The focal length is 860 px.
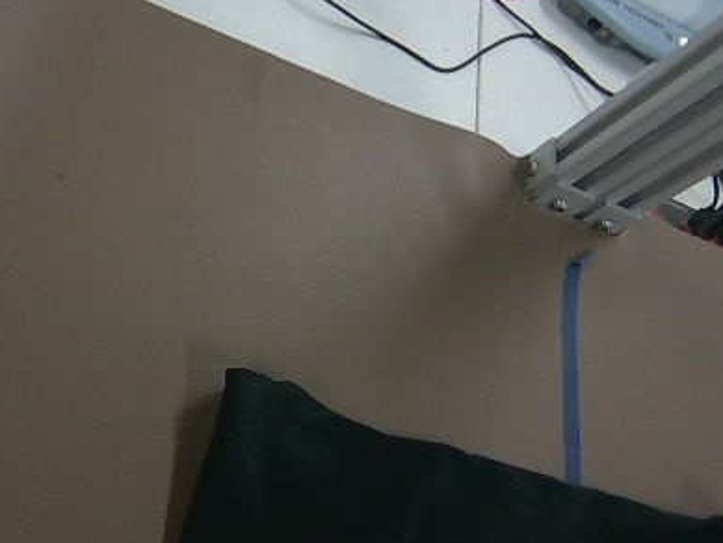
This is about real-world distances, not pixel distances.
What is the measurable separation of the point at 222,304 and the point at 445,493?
13.1cm

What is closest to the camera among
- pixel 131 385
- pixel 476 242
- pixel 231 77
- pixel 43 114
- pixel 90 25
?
pixel 131 385

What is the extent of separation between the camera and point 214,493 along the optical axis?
339 millimetres

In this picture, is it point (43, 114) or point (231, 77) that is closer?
point (43, 114)

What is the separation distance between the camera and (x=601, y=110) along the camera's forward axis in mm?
464

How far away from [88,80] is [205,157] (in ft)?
0.21

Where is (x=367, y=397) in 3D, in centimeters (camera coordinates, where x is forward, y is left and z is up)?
(40.2, -0.2, -5.8)

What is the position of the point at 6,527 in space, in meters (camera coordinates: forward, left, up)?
(0.301, 0.127, -0.092)

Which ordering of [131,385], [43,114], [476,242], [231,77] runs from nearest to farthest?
[131,385], [43,114], [231,77], [476,242]

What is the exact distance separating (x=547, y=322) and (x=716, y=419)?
120mm

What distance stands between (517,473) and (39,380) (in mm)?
227

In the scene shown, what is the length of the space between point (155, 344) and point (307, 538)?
0.333 feet

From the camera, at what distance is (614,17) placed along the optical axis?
2.537 feet

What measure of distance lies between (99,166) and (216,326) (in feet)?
0.29

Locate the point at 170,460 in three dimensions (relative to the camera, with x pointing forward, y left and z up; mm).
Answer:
(343, 77, -76)

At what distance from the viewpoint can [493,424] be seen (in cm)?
43.1

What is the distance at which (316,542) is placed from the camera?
357 millimetres

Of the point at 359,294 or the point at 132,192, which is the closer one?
the point at 132,192

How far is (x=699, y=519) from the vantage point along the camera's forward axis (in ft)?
1.53

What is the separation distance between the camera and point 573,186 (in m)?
0.49

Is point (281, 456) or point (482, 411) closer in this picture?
point (281, 456)

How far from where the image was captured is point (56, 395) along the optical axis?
0.33 metres

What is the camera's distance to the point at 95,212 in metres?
0.37
